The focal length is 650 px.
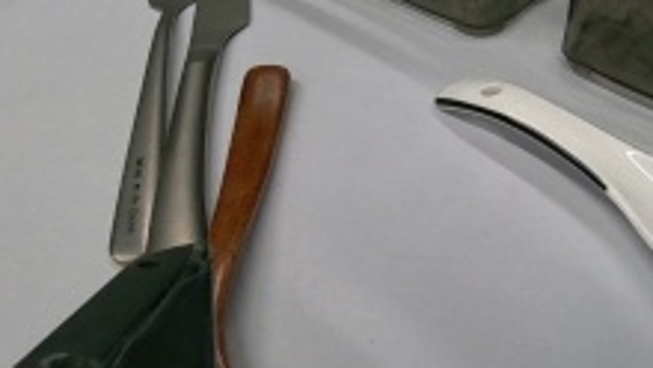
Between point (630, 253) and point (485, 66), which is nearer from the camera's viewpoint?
point (630, 253)

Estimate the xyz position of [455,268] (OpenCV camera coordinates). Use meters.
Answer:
(0.033, 0.022, 0.161)

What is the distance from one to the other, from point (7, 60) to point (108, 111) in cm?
6.3

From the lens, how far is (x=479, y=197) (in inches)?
6.95

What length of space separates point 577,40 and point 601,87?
0.055ft

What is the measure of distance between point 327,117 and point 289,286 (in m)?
0.066

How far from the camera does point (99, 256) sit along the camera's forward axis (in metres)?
0.182

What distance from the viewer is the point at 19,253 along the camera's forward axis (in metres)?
0.188

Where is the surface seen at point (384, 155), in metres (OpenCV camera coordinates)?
(0.018, -0.008, 0.194)

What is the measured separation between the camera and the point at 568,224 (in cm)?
16.5

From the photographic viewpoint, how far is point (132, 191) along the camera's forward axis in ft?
0.641

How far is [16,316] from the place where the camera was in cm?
17.2

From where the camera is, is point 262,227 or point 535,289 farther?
point 262,227

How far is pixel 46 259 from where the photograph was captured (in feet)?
0.606

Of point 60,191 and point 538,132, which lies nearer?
point 538,132

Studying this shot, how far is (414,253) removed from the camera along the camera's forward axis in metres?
0.166

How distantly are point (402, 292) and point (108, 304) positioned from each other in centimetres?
9.4

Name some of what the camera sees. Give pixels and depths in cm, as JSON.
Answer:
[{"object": "fork", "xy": [155, 84], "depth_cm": 23.1}]
